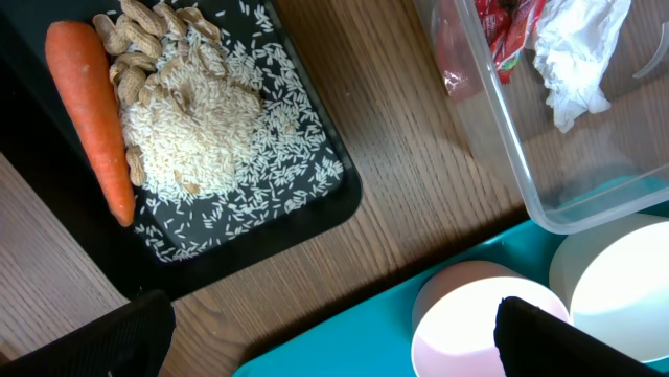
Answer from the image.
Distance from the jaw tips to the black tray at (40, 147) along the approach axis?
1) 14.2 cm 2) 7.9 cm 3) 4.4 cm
1
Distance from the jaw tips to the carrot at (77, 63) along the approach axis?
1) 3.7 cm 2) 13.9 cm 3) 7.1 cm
2
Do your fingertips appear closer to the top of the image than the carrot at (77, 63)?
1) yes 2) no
2
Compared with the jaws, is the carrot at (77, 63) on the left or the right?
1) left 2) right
1
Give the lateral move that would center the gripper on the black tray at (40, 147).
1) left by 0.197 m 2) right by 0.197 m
1
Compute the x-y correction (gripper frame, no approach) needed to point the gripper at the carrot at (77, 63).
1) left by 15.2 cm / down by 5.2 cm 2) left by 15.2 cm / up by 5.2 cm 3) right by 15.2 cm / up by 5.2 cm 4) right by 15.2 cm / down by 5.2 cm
2
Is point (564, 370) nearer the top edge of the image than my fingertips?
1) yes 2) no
2
